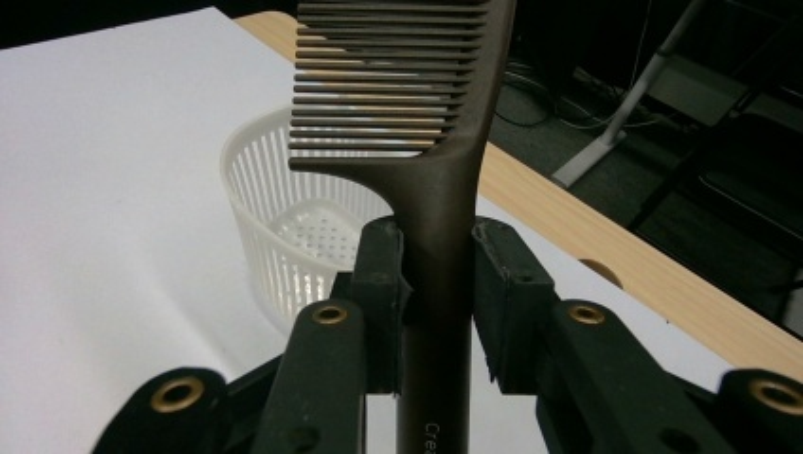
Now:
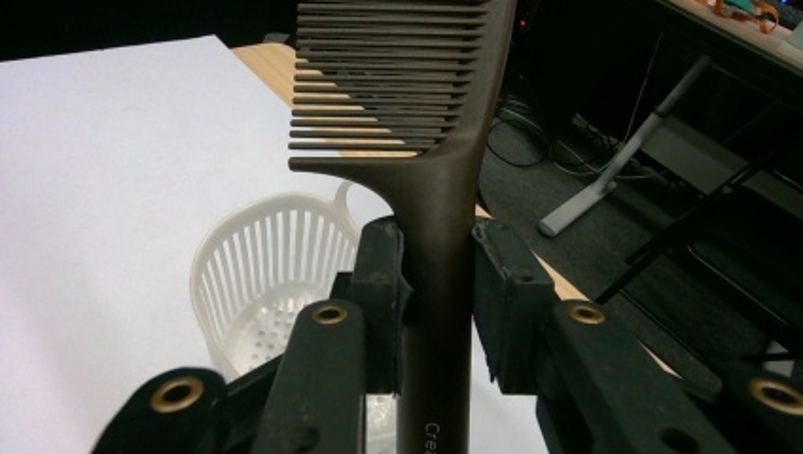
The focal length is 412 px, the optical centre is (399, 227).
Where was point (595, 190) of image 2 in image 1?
[604, 141]
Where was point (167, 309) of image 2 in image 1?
[203, 232]
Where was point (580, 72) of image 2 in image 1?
[577, 22]
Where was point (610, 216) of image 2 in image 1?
[622, 166]
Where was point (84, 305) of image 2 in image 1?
[131, 233]
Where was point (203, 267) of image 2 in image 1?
[230, 166]
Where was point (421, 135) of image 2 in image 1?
moved
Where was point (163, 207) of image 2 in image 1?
[188, 153]
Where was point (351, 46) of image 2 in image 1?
moved
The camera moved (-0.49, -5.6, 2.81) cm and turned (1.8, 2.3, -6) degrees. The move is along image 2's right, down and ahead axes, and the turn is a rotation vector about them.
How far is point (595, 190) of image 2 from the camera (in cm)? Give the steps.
Match in image 1: (604, 141)
Lens distortion: small
Without the rotation = (604, 141) rotated by (-1.8, -2.3, 6) degrees = (590, 176)
Shift in y = 176 - 190 = -14 px
Pixels from centre = 176 - 227 = -51 px
Depth = (focal length · move down - pixels from centre · move ahead) / shift = (412 · (-5.6) - (-51) · 2.81) / (-14) = (-2307.2 - (-143.31)) / (-14) = -2163.89 / (-14) = 154.6 cm
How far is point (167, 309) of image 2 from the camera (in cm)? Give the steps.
Match in image 1: (203, 232)
Lens distortion: small
Without the rotation = (203, 232) rotated by (-1.8, -2.3, 6) degrees = (182, 223)
Shift in y = 223 - 309 = -86 px
Pixels from centre = 223 - 227 = -4 px
Depth = (focal length · move down - pixels from centre · move ahead) / shift = (412 · (-5.6) - (-4) · 2.81) / (-86) = (-2307.2 - (-11.24)) / (-86) = -2295.96 / (-86) = 26.7 cm
